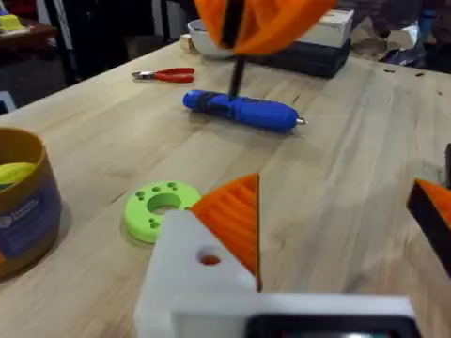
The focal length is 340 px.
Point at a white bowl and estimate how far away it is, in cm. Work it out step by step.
Location: (206, 47)
Edges: (188, 23), (221, 58)
Span in pixels = sqrt((221 - 188)^2 + (58 - 23)^2) = 48 px
Physical span ≈ 12.2 cm
Distance from the camera = focal length * physical span / span in pixels = 340 * 12.2 / 48 = 86.4 cm
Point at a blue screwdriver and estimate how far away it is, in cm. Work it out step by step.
Location: (271, 115)
Edges: (183, 98), (307, 123)
Span in pixels = sqrt((307 - 183)^2 + (123 - 98)^2) = 126 px
Physical span ≈ 21.9 cm
Distance from the camera = focal length * physical span / span in pixels = 340 * 21.9 / 126 = 59.1 cm
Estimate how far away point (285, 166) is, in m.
0.494
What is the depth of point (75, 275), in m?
0.329
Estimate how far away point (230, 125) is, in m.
0.585
